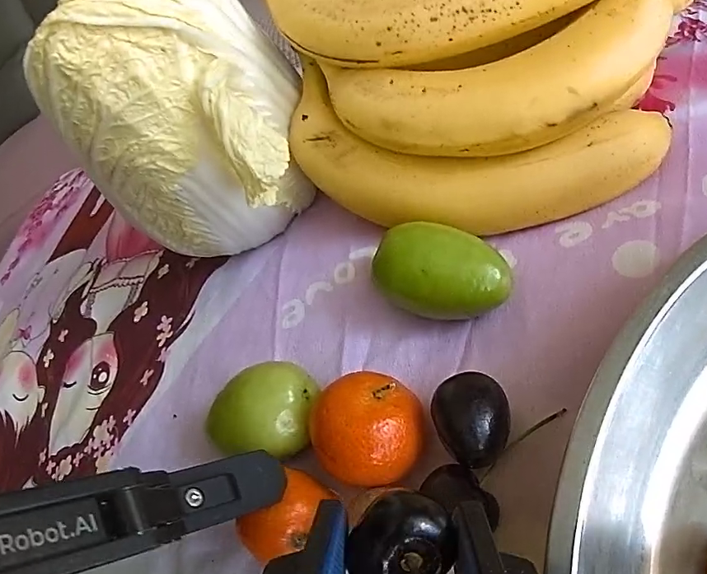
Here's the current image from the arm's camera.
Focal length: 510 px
Euclidean the surface at column 204, row 545–the surface at column 250, row 84: 19.8 cm.
range the surface at column 287, row 296 to the surface at column 578, row 90: 16.0 cm.
line length the surface at column 336, row 305 to the surface at column 569, row 196: 11.2 cm.
